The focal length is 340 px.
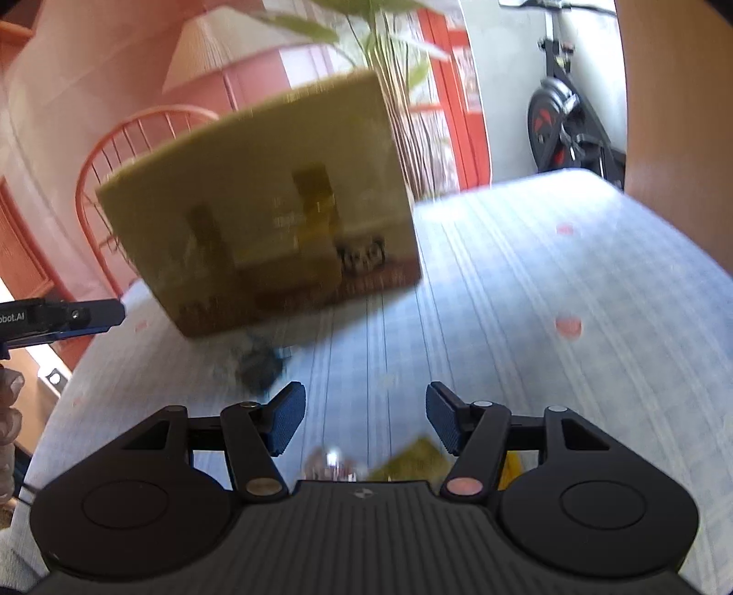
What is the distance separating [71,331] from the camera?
15.2 cm

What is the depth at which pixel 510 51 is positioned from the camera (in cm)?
119.6

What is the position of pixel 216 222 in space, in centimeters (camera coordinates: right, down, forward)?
(-13.5, -7.6, 29.3)

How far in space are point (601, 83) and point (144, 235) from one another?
160.6cm

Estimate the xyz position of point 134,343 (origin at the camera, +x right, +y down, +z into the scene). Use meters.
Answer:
(-0.341, 0.061, 0.430)

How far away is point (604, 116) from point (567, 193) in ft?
3.644

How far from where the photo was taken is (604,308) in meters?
0.256

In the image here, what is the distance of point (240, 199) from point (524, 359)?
0.276 meters

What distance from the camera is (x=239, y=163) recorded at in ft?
0.858

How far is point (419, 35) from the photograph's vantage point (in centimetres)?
52.1

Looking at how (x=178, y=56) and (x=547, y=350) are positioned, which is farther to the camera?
(x=178, y=56)

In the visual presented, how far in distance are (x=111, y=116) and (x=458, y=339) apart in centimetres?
69.6

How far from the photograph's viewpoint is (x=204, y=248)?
12.14 inches

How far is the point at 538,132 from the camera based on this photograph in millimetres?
1265

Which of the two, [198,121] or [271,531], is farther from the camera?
[198,121]

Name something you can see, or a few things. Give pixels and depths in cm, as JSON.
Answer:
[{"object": "yellow-green packet", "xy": [412, 460], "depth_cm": 21.2}, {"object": "exercise bike", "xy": [568, 119], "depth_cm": 96.4}, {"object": "shiny wrapped snack", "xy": [332, 462], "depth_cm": 23.0}]

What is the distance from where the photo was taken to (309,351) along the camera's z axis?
1.068ft

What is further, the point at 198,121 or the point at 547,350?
the point at 198,121
